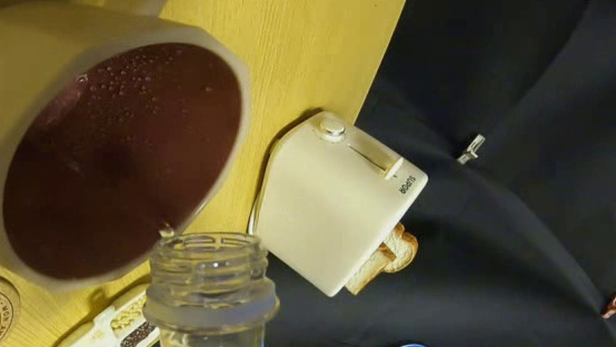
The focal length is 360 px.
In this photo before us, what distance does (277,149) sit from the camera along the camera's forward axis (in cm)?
40.4

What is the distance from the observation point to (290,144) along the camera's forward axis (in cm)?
39.9

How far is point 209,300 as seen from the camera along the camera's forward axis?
7.6 cm

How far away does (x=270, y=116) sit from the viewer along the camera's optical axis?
37.4cm

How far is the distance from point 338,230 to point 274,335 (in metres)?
0.336

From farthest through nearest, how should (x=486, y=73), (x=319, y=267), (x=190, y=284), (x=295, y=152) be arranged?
(x=486, y=73), (x=319, y=267), (x=295, y=152), (x=190, y=284)

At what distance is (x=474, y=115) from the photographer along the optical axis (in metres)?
1.003

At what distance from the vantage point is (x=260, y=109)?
348mm

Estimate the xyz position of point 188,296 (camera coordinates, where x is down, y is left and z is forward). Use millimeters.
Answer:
(32, 27, 75)

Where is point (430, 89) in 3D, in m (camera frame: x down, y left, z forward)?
(-0.305, -0.369, 1.028)

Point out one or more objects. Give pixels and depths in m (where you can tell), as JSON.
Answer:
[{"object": "small white tray", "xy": [105, 343]}, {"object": "white toaster", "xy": [336, 197], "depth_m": 0.377}, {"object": "cup", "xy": [61, 137]}]

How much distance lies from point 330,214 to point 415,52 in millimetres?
848

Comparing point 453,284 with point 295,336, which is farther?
point 453,284

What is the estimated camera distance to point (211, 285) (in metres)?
0.077

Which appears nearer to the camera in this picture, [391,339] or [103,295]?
[103,295]

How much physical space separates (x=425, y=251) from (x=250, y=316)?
0.810 m

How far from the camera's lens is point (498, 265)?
0.856 meters

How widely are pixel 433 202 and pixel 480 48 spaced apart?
0.561m
